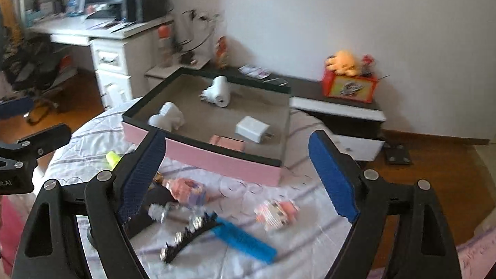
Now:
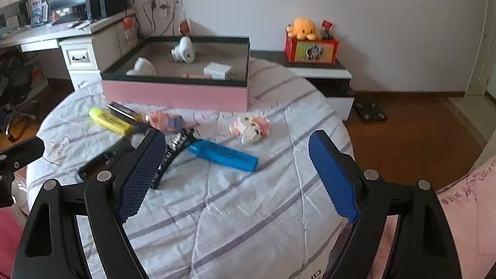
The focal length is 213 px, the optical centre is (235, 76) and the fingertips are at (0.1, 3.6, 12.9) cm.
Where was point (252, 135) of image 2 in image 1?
[277, 225]
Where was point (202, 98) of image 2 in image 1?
[231, 167]
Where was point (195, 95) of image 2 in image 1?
[223, 163]
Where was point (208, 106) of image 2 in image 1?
[236, 174]
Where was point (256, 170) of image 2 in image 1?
[272, 261]
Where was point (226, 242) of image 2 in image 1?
out of view
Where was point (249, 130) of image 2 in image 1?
[275, 220]
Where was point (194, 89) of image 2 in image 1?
[223, 158]
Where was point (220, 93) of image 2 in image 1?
[250, 167]
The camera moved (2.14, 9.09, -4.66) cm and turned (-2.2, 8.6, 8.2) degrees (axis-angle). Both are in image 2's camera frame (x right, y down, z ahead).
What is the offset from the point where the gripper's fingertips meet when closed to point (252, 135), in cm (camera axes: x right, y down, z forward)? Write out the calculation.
In image 1: (277, 225)
Lens distortion: too large to triangulate
Estimated depth ≈ 27.2 cm
Right of the camera ≈ 2.2 cm
Down from the camera ≈ 7.7 cm
From the fingertips = (right, down, depth) − fingertips = (2.2, 7.7, 27.2) − (0.1, 3.6, 12.9) = (2.1, 4.1, 14.3) cm
Would closing now pinch that exact spot? no
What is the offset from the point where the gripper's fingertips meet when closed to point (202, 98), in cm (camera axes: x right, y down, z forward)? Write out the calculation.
In image 1: (231, 167)
Lens distortion: too large to triangulate
Estimated depth ≈ 34.2 cm
Right of the camera = (x − centre x) × depth ÷ focal length = (202 − 235) × 34.2 ÷ 213 = -5.3 cm
Down from the camera = (y − centre y) × depth ÷ focal length = (98 − 76) × 34.2 ÷ 213 = 3.5 cm
From the fingertips = (right, down, depth) − fingertips = (-5.3, 3.5, 34.2) − (0.1, 3.6, 12.9) = (-5.4, -0.1, 21.3) cm
Would closing now pinch that exact spot? no
